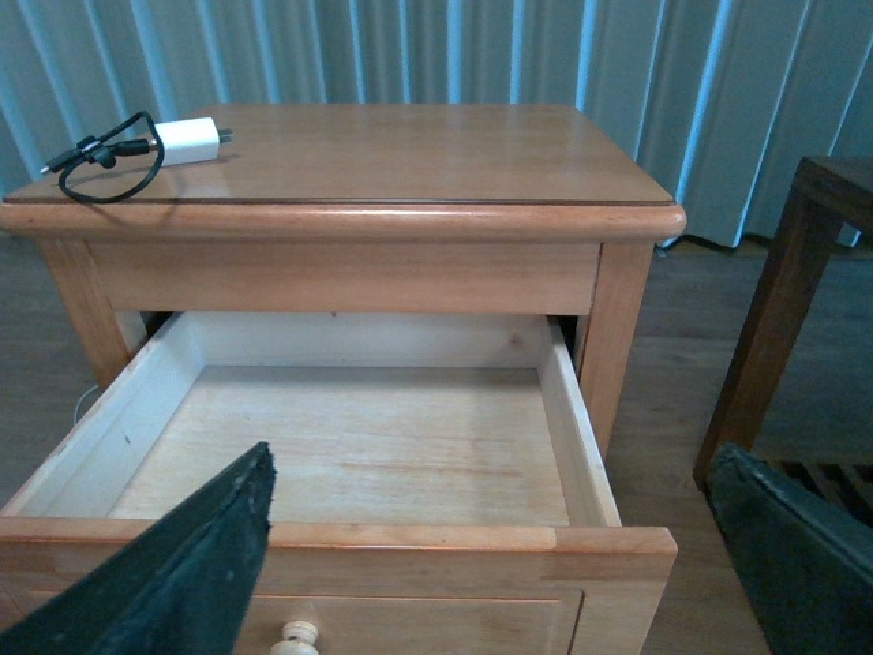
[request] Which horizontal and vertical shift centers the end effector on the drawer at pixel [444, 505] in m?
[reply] Left by 0.004 m; down by 0.240 m
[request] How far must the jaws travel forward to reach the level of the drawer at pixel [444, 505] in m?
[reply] 0.207 m
